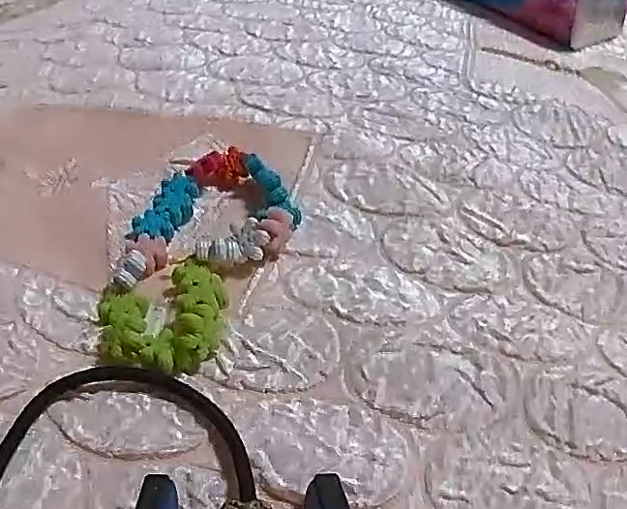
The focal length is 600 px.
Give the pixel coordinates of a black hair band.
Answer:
(69, 412)

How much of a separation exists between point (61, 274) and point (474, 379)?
4.76 inches

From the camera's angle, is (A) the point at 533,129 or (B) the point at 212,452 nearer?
(B) the point at 212,452

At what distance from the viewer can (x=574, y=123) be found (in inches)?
10.59

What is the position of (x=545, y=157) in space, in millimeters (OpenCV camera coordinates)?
(100, -44, 241)

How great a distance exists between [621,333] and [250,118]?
16.0 cm

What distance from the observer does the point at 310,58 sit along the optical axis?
0.941 feet

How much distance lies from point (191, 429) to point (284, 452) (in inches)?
0.89

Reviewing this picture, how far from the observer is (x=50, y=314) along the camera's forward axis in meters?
0.153

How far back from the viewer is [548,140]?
252 millimetres

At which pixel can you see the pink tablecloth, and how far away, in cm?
(513,337), 16.3 cm

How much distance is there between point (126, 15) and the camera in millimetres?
325

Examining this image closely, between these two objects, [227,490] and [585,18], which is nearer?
[227,490]

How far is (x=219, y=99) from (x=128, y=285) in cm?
11.9

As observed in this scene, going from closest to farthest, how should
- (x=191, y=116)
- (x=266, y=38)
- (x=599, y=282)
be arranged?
1. (x=599, y=282)
2. (x=191, y=116)
3. (x=266, y=38)

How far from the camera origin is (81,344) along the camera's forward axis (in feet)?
0.483

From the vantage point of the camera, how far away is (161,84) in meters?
0.256

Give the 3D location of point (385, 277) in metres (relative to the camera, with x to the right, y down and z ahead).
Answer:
(0.021, 0.006, 0.176)

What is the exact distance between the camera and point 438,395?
147mm
